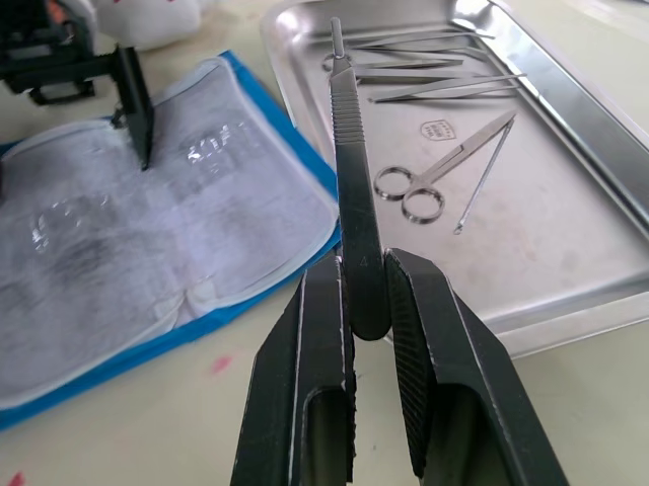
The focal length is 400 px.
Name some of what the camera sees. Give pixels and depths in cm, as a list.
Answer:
- small stamped emblem [438, 131]: 26.7 cm
- metal tray [527, 217]: 23.0 cm
- slim handle [352, 193]: 10.9 cm
- scissors [446, 167]: 24.8 cm

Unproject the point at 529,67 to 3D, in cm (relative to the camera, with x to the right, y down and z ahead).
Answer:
(15.0, -12.8, 29.2)

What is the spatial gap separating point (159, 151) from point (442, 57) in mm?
227

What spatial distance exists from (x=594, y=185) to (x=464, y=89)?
0.368 feet

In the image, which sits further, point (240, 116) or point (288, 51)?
point (288, 51)

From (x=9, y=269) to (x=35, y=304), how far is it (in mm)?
27

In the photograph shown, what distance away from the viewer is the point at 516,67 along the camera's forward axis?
0.994 ft

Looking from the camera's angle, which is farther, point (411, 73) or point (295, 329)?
point (411, 73)

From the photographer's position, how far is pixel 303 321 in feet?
0.227

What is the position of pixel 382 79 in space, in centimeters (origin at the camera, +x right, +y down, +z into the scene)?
(4.2, -12.0, 29.7)

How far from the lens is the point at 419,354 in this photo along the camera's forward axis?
65 mm

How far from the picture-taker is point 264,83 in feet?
0.970

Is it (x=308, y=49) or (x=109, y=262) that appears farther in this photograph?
(x=308, y=49)

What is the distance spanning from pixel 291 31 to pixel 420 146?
0.153 m

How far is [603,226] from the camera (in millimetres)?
228

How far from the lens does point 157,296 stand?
0.193m

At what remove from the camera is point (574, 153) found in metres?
0.259

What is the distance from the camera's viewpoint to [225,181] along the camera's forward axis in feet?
0.765
